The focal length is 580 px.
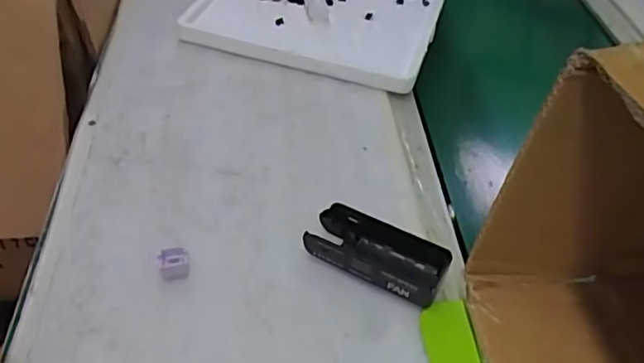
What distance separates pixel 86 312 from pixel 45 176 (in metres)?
0.234

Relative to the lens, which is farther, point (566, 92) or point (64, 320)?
point (64, 320)

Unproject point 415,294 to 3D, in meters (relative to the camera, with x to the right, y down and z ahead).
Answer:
(0.069, 0.083, 0.429)

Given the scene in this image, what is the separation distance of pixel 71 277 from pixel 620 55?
15.25 inches

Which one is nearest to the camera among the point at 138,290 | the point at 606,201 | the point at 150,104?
the point at 606,201

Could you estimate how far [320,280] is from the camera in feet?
1.467

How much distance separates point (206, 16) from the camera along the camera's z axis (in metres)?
0.674

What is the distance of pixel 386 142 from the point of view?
56.7 cm

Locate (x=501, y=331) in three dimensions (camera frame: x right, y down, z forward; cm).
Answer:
(12.5, 10.4, 40.6)

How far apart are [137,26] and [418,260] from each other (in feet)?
1.467

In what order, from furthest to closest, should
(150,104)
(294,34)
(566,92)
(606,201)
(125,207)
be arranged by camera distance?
(294,34), (150,104), (125,207), (606,201), (566,92)

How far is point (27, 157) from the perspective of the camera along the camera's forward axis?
58.5 centimetres

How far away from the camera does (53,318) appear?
0.409m

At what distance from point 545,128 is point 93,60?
18.93 inches

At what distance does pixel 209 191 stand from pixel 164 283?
3.94 inches

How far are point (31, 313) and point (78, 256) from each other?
0.053 meters

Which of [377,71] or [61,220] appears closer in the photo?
[61,220]

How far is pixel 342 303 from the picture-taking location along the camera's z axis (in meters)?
0.433

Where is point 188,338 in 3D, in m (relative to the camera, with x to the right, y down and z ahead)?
(-0.093, 0.109, 0.407)

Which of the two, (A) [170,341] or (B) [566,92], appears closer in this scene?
(B) [566,92]

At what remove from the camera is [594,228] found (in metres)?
0.412

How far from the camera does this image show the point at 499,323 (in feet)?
1.344

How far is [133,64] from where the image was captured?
62.6 cm
